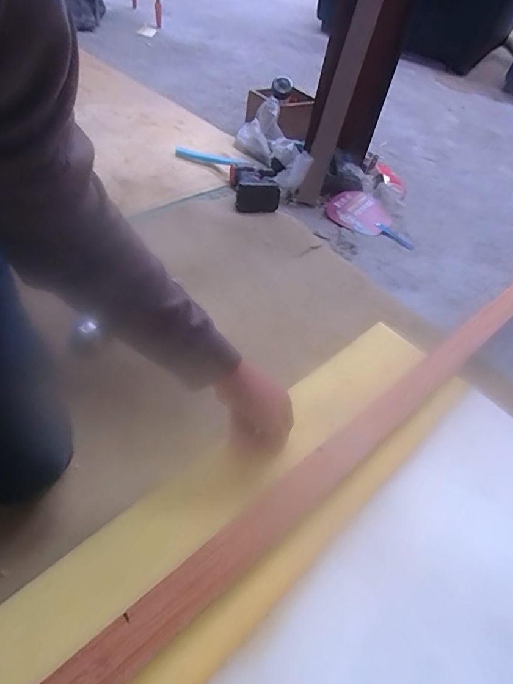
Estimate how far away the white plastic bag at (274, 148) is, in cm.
132.3
